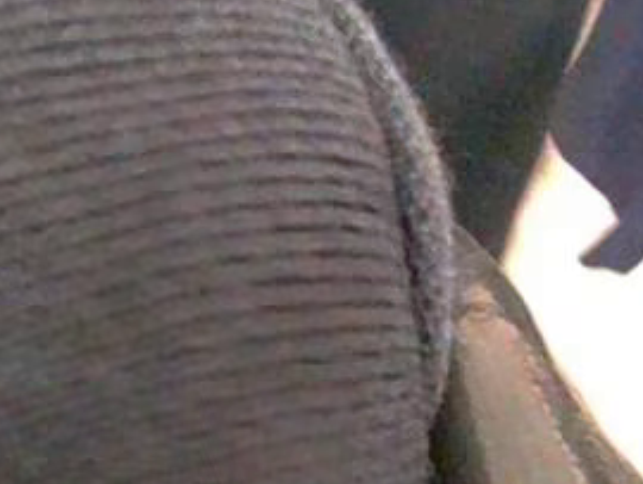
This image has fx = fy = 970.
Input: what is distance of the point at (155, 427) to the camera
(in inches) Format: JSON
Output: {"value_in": 2.0}
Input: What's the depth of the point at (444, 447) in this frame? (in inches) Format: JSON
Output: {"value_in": 2.4}
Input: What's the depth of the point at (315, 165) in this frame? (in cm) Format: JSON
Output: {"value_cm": 5.7}
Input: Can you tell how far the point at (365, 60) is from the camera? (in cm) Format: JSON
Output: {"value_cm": 6.4}
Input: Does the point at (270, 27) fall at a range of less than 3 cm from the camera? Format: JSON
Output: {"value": false}
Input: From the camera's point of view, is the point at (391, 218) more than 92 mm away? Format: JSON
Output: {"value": false}
